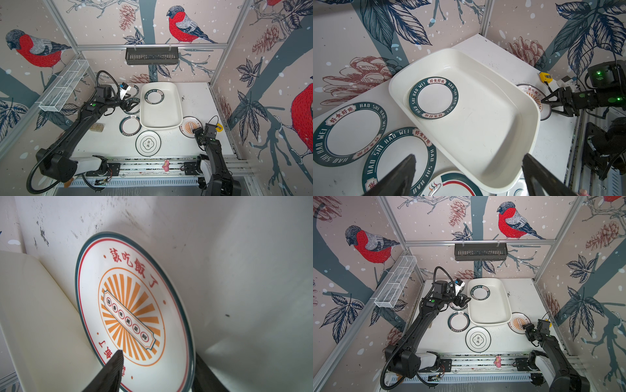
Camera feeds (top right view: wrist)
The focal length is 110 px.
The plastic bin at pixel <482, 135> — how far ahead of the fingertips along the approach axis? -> ~22.3 centimetres
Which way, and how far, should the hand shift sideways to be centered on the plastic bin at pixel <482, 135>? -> Right 4.9 centimetres
